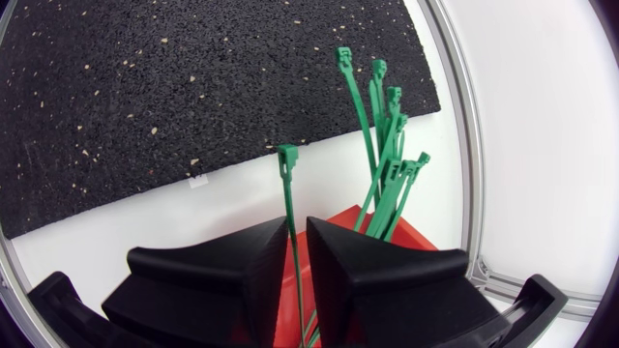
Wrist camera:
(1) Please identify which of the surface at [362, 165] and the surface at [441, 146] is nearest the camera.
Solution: surface at [362, 165]
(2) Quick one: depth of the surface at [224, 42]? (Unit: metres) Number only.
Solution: 0.147
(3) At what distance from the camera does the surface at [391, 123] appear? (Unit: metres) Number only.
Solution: 0.109
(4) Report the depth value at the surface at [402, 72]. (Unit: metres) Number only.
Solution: 0.227
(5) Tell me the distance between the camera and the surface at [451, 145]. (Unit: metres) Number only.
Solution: 0.301
